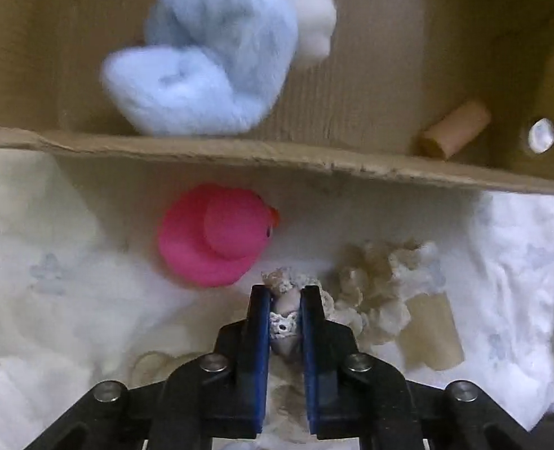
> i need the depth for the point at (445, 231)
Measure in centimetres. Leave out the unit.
19.5
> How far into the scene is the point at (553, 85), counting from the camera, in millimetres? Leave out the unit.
147
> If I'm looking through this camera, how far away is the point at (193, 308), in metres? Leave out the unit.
0.157
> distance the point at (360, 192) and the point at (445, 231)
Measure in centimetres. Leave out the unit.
6.2
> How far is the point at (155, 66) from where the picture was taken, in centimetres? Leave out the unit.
10.2
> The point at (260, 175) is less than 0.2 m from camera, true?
Yes
